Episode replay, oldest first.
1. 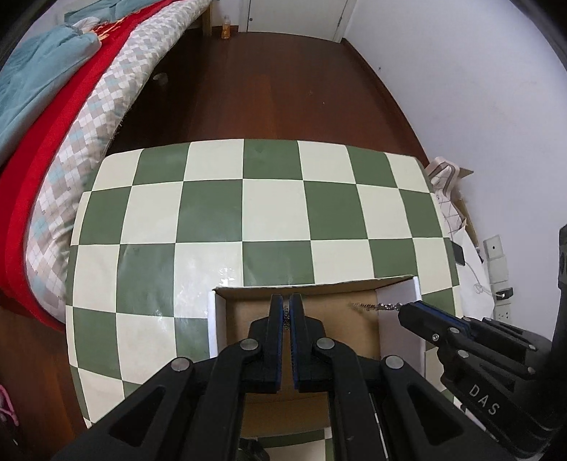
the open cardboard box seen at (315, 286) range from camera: 165mm.
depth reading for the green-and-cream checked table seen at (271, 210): 250mm.
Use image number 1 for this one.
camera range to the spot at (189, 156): 261mm.
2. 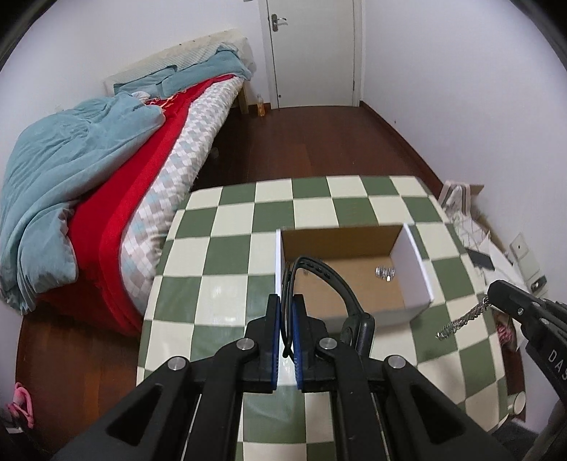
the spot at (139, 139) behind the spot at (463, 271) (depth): 288mm.
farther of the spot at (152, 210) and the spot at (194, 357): The spot at (152, 210).
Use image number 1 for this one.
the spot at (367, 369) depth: 66mm.
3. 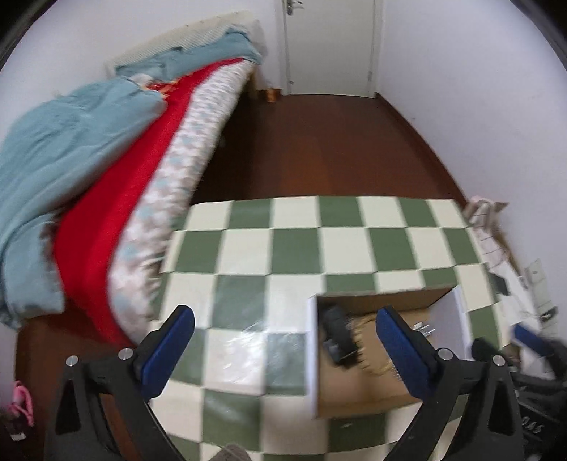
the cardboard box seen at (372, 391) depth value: 192mm.
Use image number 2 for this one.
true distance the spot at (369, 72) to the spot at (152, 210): 2120mm.
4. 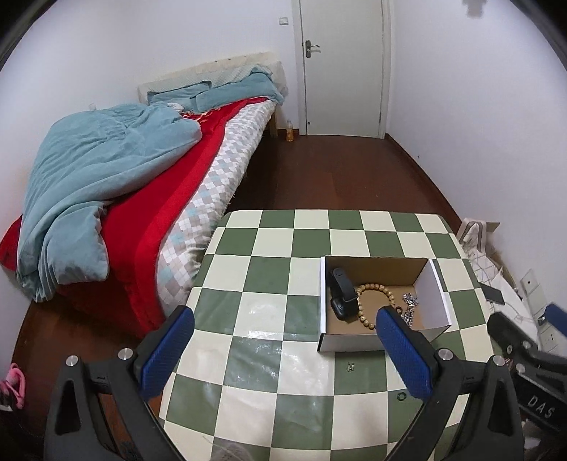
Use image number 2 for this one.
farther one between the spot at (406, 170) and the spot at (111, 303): The spot at (406, 170).
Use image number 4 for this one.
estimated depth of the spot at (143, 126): 684mm.
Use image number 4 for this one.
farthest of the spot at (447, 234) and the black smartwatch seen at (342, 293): The spot at (447, 234).
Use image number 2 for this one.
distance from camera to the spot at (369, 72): 1563mm.
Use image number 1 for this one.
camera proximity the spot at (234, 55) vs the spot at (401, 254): The spot at (401, 254).
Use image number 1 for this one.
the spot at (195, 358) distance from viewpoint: 181mm.
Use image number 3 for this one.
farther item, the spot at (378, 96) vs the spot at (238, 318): The spot at (378, 96).
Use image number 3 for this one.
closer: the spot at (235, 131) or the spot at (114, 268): The spot at (114, 268).
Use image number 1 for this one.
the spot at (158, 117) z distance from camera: 822mm.
